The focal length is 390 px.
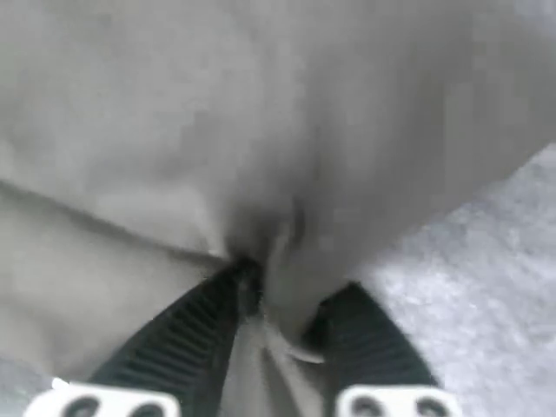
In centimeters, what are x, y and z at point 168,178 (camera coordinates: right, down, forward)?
(-3.6, -0.9, 13.5)

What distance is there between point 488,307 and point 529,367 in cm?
3.4

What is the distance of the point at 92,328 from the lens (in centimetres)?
14.7

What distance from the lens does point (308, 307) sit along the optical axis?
11.1cm

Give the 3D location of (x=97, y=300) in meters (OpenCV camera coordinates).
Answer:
(-0.065, 0.035, 0.146)

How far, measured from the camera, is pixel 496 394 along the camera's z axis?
0.150 metres

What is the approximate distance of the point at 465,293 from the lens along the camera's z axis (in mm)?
131

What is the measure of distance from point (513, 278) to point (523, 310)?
14mm

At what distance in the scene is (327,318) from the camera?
0.100 m

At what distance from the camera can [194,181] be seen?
134 mm

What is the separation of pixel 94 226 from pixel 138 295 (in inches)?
1.18

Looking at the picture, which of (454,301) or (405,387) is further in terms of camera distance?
(454,301)

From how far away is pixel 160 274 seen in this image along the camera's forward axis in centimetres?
14.2

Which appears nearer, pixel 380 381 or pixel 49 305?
pixel 380 381

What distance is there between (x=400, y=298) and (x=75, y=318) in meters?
0.118

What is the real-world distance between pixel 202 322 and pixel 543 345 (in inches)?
4.74

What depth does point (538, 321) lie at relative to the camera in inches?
5.27

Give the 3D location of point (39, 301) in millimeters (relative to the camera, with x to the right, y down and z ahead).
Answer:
(-87, 36, 147)

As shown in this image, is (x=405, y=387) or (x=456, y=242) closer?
(x=405, y=387)

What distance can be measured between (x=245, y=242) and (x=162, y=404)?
6.8 centimetres

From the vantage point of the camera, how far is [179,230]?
0.140 meters
